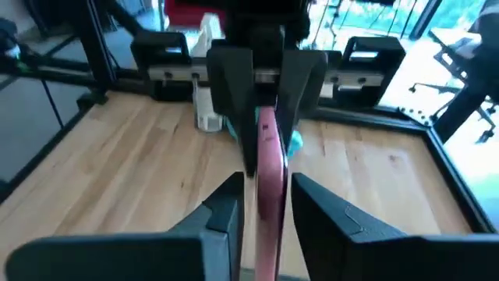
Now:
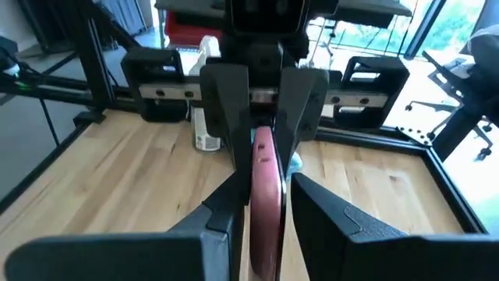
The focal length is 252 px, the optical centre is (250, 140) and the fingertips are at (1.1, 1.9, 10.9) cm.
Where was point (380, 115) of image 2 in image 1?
[377, 93]
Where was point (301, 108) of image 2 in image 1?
[301, 88]
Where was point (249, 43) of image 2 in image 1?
[252, 26]
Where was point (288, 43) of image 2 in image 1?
[291, 25]
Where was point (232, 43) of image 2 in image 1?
[236, 25]
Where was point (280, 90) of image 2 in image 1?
[281, 71]
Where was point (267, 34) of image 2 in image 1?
[267, 16]
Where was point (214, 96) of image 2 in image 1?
[221, 78]
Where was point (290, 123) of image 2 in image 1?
[291, 103]
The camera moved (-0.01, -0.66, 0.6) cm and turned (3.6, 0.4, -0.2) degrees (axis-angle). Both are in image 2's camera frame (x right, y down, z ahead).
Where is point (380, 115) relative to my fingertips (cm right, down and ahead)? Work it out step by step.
In image 1: (377, 93)
Lens distortion: small
With the camera's turn undone = (377, 93) rotated by (-3.6, -0.4, 0.2) degrees = (374, 110)
Disparity in x = 374 - 380 = -6 px, too small to triangulate
Depth by eye ≈ 18.5 cm
Right of the camera ≈ 9.7 cm
Down from the camera ≈ -1.9 cm
Offset = (right, down, depth) - fingertips = (9.7, -1.9, 18.5) - (1.1, 1.9, 10.9) = (8.6, -3.8, 7.6) cm
Would closing now pinch that exact spot? no
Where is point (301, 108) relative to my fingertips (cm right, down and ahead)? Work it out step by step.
In image 1: (301, 88)
Lens distortion: small
With the camera's turn undone = (301, 88) rotated by (-3.6, -0.4, 0.2) degrees = (299, 105)
Disparity in y = 105 - 108 = -3 px, too small to triangulate
Depth by eye ≈ 14.5 cm
Right of the camera = (x - centre x) × depth / focal length = (301 - 250) × 14.5 / 252 = 2.9 cm
Down from the camera = (y - centre y) × depth / focal length = (108 - 140) × 14.5 / 252 = -1.8 cm
Offset = (right, down, depth) - fingertips = (2.9, -1.8, 14.5) - (1.1, 1.9, 10.9) = (1.8, -3.7, 3.6) cm
Would closing now pinch that exact spot? no
